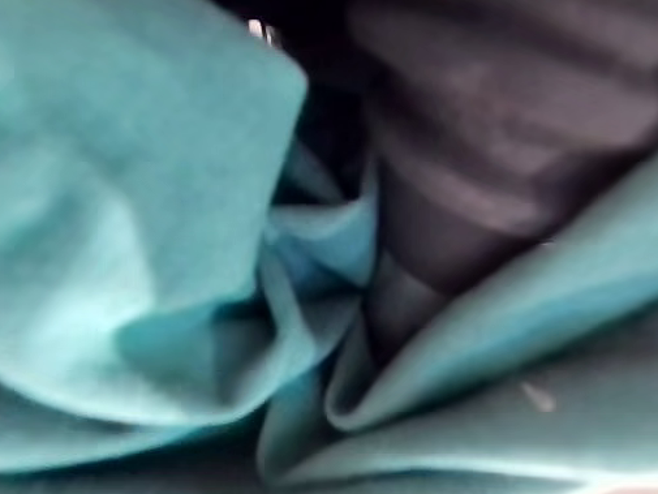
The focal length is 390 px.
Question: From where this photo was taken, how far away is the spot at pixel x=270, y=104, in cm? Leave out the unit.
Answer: 5

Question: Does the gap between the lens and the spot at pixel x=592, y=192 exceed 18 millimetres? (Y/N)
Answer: Y

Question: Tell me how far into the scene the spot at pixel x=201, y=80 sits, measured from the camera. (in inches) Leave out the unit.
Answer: 2

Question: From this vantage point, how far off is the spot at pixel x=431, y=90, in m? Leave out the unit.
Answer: 0.05

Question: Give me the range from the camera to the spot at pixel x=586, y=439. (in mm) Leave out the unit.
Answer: 43

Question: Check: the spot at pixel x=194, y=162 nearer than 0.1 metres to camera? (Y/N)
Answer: Y

